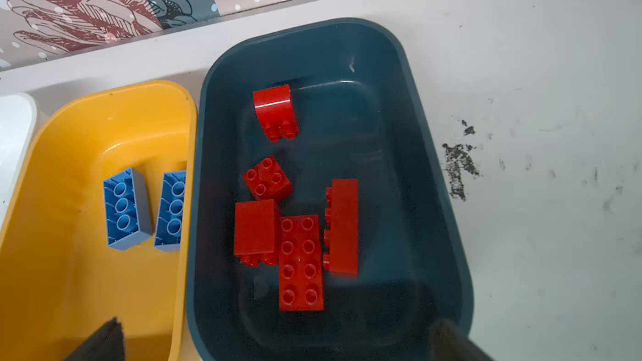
Operator: What's the left-right separation from the fingertips to the shallow dark teal plastic tub located at (362, 88)?
Robot: Right: 84 mm
Operator: How far must the jaws travel forward to reach the level of the shallow dark teal plastic tub located at (362, 88)?
Robot: 228 mm
Operator: To point directly at the shallow dark teal plastic tub located at (362, 88), which way does the arm need to shift in the wrist camera view, upward or downward?
Robot: Up
